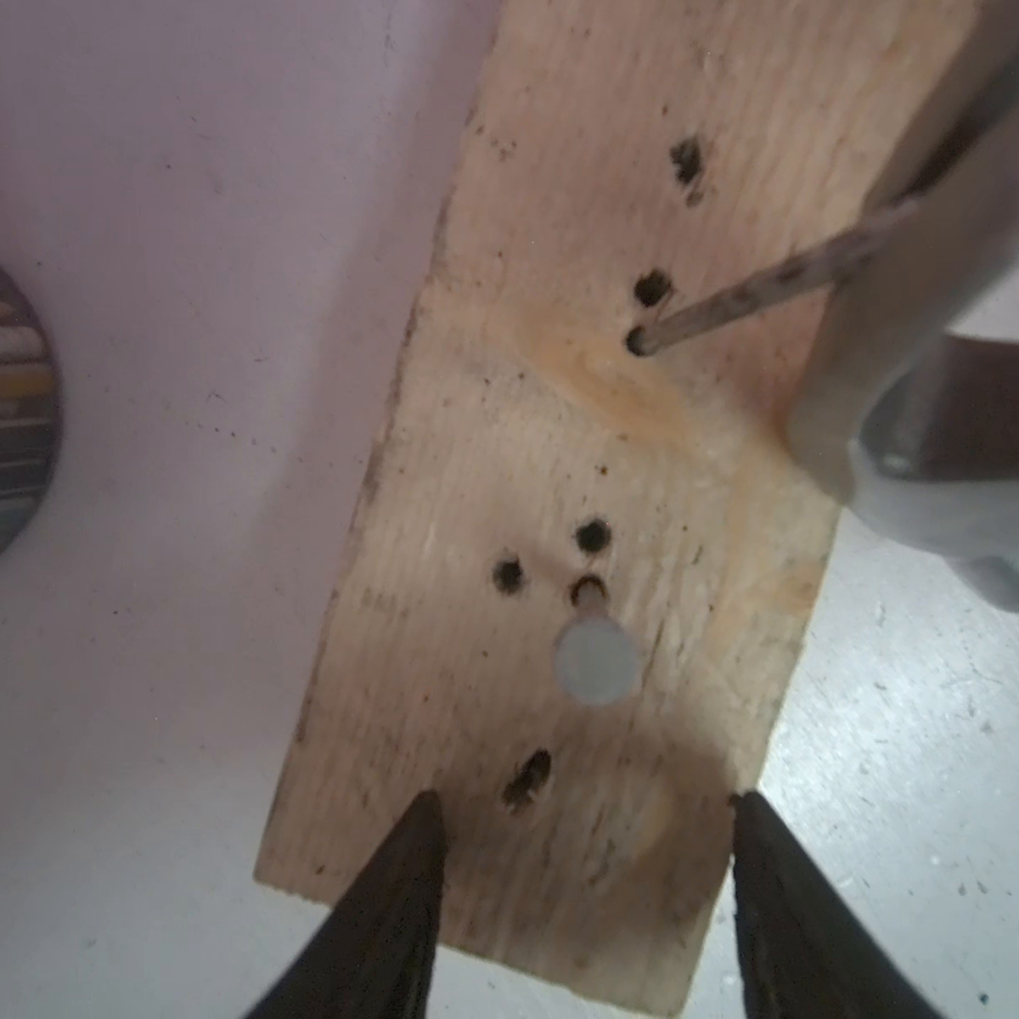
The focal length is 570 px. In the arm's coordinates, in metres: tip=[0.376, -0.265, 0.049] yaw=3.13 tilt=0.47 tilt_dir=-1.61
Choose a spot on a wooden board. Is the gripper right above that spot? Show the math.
Wooden board: at (539, 433)
Where the gripper would land: (584, 810)
Error right in the picture ~ -0.008 m
Error up in the picture ~ 0.061 m
Picture right, in the arm's axes = (cos(yaw), sin(yaw)) = (cos(3.13), sin(3.13)) = (-1.000, 0.012)
Picture up, in the arm's axes = (-sin(yaw), cos(yaw)) = (-0.012, -1.000)
Move = error right * picture right + error up * picture up = -0.008 * (-1.000, 0.012) + 0.061 * (-0.012, -1.000) = (0.007, -0.061) m
New position = tip + move = (0.376, -0.265) + (0.007, -0.061) = (0.383, -0.326) m
Length of the move = sqrt(0.007**2 + (-0.061)**2) = 0.061 m
Lined up (within 0.02 m)? 0.061 >= 0.02, so no
